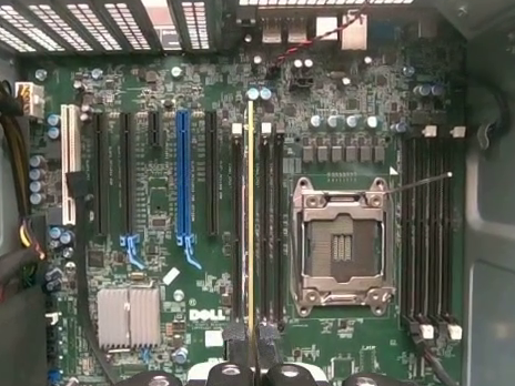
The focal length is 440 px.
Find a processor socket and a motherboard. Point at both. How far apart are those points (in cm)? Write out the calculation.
Processor socket: pixel (341, 246), depth ≈ 32.0 cm
Motherboard: pixel (316, 149), depth ≈ 31.8 cm
Difference across the image ≈ 7.4 cm
Depth difference = 32.0 - 31.8 = 0.2 cm
Total distance = sqrt(difference across the image^2 + depth difference^2) = sqrt(7.4^2 + 0.2^2) = 7.4 cm
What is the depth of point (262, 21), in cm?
30.1
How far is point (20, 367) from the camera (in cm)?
26.4
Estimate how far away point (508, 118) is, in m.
0.277
